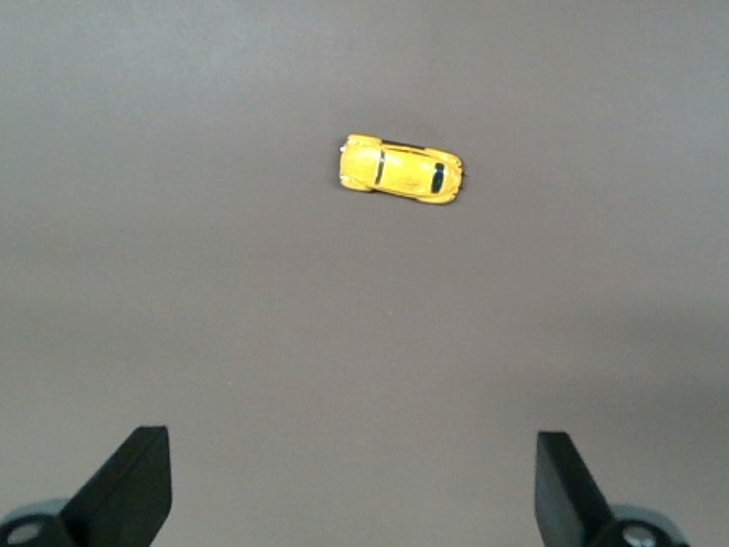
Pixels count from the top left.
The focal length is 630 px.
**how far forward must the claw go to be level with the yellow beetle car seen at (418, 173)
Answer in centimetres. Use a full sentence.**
The remaining forward travel before the fingers are even with the yellow beetle car seen at (418, 173) is 37.2 centimetres.

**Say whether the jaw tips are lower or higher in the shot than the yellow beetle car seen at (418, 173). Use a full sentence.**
The jaw tips are lower in the shot.

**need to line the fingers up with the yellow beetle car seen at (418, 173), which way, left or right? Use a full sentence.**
Relative to the gripper, the yellow beetle car seen at (418, 173) is on the right.

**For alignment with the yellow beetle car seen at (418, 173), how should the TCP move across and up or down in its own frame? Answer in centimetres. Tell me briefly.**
Move 3.1 centimetres right and 5.4 centimetres up.

